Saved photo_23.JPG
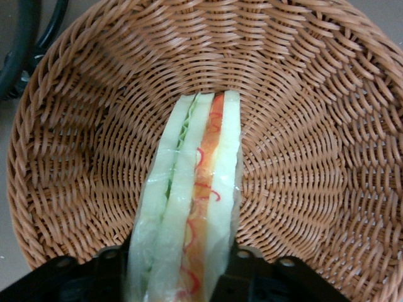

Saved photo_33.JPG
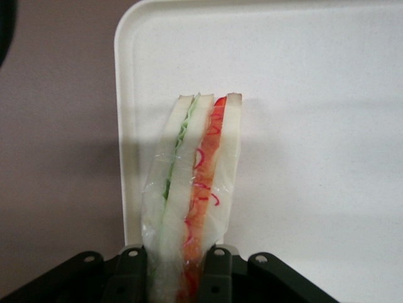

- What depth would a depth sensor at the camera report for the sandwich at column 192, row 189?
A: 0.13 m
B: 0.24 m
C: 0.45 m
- A: 0.13 m
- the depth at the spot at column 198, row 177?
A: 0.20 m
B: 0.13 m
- B: 0.13 m
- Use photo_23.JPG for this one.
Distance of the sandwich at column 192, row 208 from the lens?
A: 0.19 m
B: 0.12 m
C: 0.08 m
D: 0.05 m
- B: 0.12 m
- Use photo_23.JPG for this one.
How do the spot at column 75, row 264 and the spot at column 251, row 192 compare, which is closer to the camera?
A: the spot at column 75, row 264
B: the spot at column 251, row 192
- A: the spot at column 75, row 264
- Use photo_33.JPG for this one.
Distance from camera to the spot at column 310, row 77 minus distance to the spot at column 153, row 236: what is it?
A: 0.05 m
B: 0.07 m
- B: 0.07 m
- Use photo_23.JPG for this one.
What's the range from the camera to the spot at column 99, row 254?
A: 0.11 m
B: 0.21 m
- A: 0.11 m
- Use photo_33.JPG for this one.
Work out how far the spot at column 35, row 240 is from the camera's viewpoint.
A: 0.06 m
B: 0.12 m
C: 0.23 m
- C: 0.23 m
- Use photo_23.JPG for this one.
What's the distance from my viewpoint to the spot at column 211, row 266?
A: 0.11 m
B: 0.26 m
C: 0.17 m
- A: 0.11 m
